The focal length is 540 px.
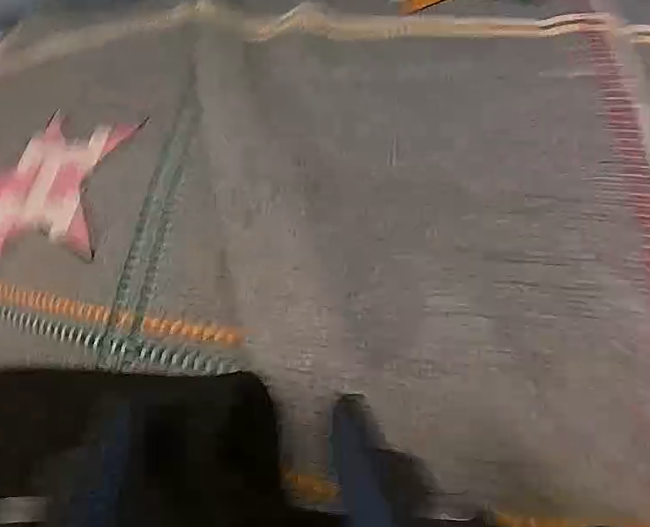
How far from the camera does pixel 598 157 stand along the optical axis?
6.56 inches

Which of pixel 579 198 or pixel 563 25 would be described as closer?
pixel 579 198

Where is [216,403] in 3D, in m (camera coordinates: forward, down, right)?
(0.138, 0.037, -0.028)

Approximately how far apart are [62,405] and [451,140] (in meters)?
0.156

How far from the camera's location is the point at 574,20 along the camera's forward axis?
0.214 metres

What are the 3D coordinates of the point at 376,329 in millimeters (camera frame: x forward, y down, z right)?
(150, 18, 15)

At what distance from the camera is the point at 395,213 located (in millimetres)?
170

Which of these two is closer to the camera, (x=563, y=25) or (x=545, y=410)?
(x=545, y=410)

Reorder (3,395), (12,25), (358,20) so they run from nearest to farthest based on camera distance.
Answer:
1. (3,395)
2. (358,20)
3. (12,25)

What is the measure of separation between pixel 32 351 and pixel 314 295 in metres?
0.106

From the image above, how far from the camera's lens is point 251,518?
0.118 metres

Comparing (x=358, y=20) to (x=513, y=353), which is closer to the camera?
(x=513, y=353)

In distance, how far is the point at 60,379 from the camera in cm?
15.6

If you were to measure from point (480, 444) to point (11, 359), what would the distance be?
163 mm

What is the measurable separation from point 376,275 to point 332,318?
18mm

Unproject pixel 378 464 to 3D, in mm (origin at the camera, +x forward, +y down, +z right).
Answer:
(95, 37, 11)

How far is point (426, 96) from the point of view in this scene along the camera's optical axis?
20.2cm

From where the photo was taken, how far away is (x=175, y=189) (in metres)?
0.200

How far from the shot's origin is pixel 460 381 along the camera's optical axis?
138 mm

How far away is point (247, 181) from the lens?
7.33 inches

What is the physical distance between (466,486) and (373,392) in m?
0.035

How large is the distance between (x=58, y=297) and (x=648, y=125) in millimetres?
229

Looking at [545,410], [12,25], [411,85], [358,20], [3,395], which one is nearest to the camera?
[545,410]
